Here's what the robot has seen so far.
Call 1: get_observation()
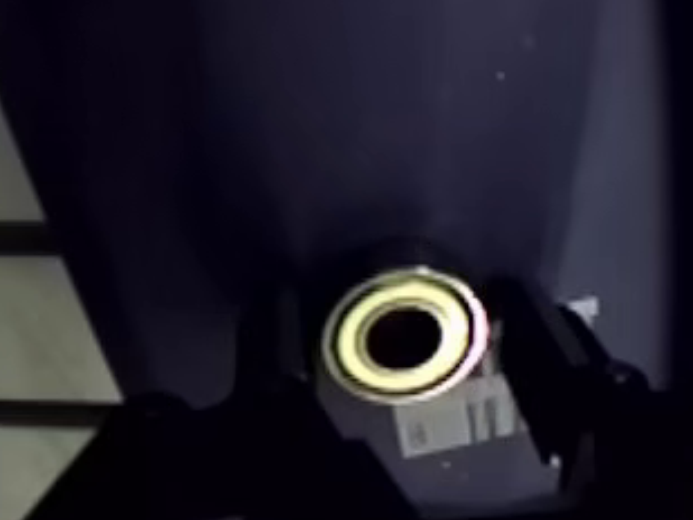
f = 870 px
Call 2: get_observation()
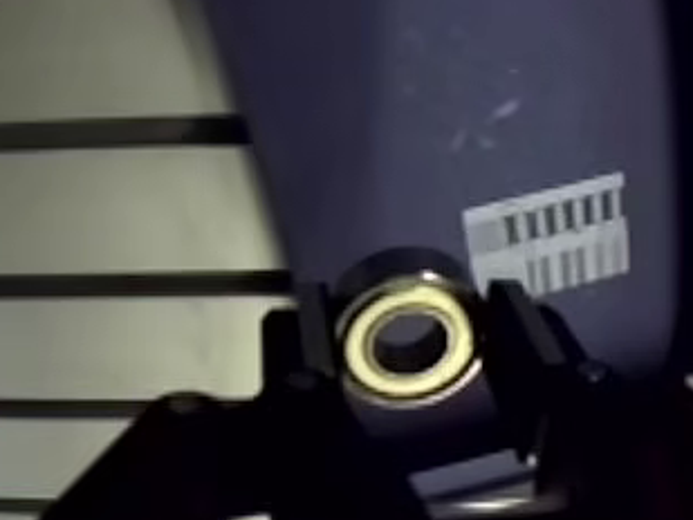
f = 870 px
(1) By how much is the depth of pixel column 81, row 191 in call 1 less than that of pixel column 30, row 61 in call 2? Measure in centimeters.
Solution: 5.6 cm
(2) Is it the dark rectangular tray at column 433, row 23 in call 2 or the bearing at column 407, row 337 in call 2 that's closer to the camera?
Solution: The bearing
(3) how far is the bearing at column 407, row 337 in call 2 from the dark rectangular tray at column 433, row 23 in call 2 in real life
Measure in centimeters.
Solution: 8.5 cm
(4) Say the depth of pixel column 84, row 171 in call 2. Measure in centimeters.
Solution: 23.4 cm
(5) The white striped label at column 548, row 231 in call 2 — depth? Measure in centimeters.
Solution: 25.3 cm
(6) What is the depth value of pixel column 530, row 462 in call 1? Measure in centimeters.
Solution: 21.4 cm
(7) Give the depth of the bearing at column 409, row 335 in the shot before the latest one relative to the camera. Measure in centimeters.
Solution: 18.1 cm
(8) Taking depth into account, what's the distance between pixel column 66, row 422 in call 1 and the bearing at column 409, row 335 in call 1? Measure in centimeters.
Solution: 8.9 cm
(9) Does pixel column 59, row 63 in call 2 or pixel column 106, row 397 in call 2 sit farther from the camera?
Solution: Pixel column 106, row 397 in call 2
